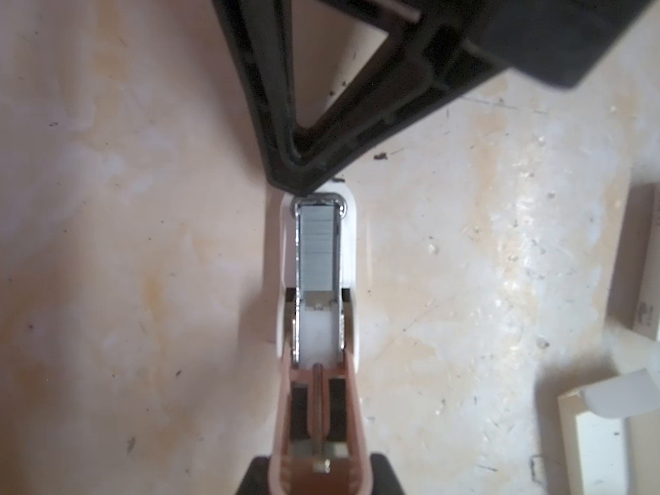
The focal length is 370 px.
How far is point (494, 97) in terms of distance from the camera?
14.1cm

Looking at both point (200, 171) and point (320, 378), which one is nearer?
point (320, 378)

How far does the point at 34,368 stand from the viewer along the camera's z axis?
0.460 feet

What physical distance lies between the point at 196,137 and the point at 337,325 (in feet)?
0.27

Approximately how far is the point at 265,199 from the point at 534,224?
0.10m

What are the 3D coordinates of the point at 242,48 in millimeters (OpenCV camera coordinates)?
(-20, -42, 86)

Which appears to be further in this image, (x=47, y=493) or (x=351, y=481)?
(x=47, y=493)

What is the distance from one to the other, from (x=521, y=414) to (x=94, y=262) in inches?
6.93

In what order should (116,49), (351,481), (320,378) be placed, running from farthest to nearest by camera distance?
(116,49)
(320,378)
(351,481)

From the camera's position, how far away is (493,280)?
0.478ft

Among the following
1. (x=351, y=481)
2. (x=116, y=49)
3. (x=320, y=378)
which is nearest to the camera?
(x=351, y=481)

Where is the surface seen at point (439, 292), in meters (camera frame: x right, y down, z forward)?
(0.042, 0.017, 0.145)

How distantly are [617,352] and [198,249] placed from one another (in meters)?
0.17

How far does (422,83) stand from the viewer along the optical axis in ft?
0.27

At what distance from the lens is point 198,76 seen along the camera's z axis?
136mm

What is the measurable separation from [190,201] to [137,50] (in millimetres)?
53

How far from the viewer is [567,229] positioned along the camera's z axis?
14.5 centimetres

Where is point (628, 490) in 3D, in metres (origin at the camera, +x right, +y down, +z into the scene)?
(0.123, 0.094, 0.153)

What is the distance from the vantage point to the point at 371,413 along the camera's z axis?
147 mm

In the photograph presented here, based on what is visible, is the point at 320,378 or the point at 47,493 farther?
the point at 47,493

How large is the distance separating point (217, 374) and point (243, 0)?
0.12m

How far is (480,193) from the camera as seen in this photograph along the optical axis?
0.14 m

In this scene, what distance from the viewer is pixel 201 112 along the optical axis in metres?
0.14
